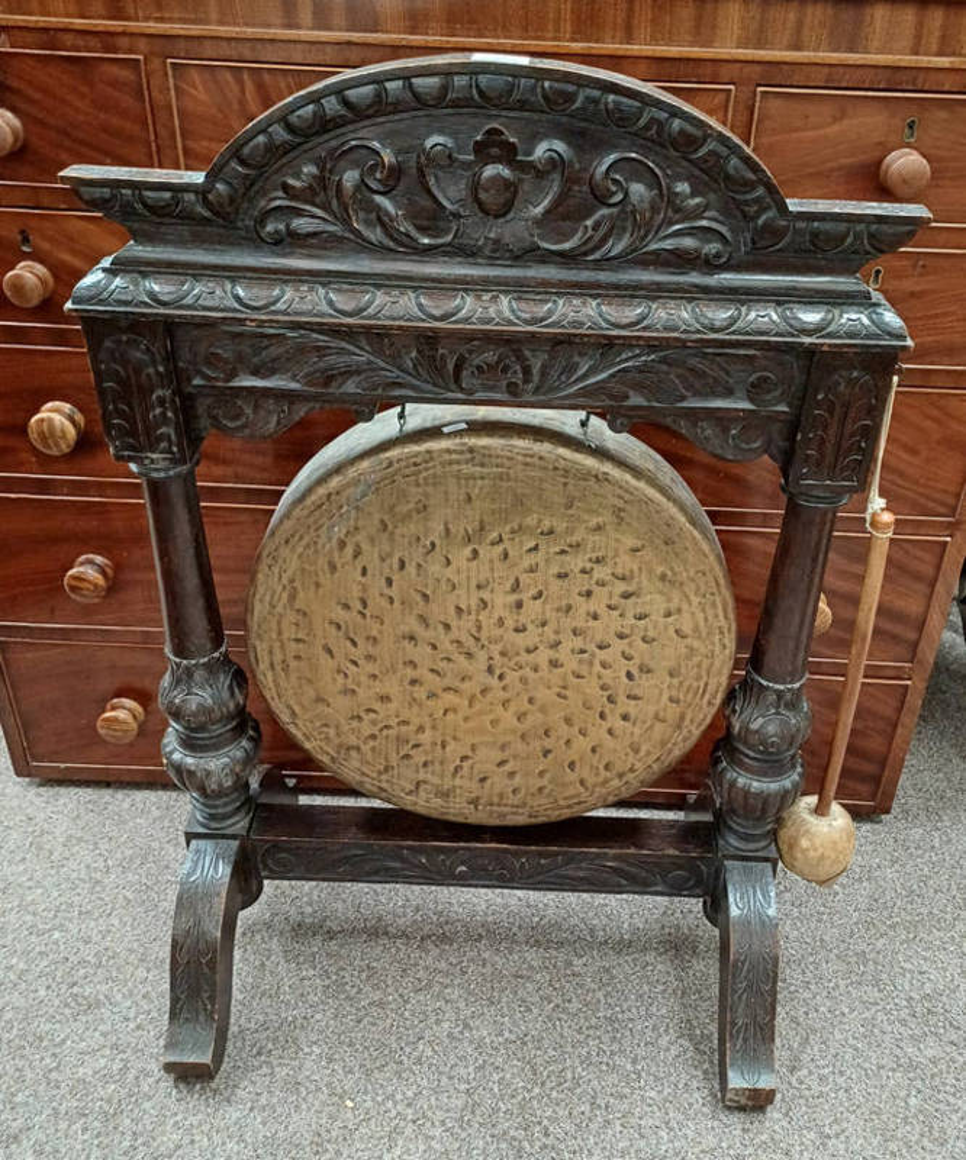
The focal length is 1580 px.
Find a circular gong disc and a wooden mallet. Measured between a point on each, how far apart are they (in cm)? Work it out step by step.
Circular gong disc: pixel (492, 615), depth ≈ 157.6 cm
Wooden mallet: pixel (820, 815), depth ≈ 164.8 cm
Difference in the image plane ≈ 40.2 cm
Depth difference = 164.8 - 157.6 = 7.2 cm
Total distance = √(difference in the image plane² + depth difference²) = √(40.2² + 7.2²) = 40.8 cm
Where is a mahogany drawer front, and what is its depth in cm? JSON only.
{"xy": [269, 84], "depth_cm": 158.3}
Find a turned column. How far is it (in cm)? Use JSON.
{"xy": [180, 572], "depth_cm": 154.1}
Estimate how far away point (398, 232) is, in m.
1.37
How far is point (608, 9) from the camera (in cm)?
154.0
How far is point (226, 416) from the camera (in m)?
1.46
